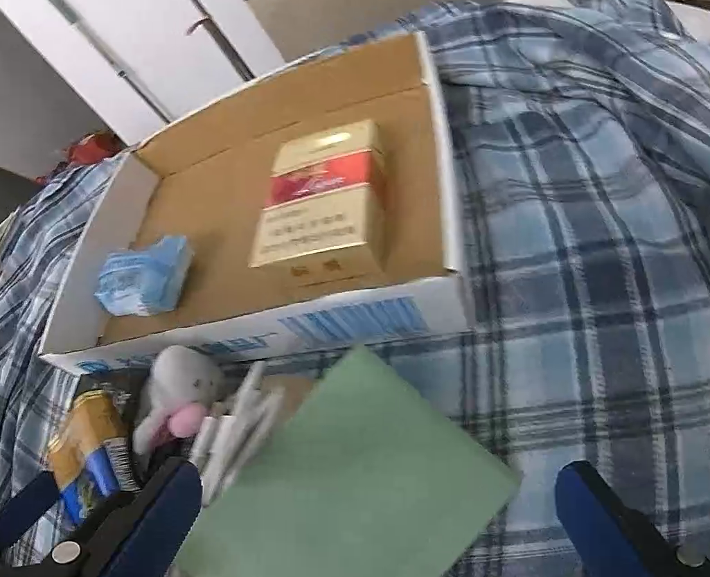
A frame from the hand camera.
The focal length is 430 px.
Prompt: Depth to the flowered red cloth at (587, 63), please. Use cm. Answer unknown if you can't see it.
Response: unknown

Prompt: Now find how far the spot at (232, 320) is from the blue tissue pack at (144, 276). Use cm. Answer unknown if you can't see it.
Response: approx 9.9 cm

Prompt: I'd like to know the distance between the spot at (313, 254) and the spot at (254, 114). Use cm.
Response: The distance is about 15.8 cm.

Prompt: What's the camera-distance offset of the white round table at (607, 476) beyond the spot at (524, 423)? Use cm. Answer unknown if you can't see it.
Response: unknown

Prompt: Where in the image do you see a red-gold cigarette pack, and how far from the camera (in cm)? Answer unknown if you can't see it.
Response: (321, 200), 19.3 cm

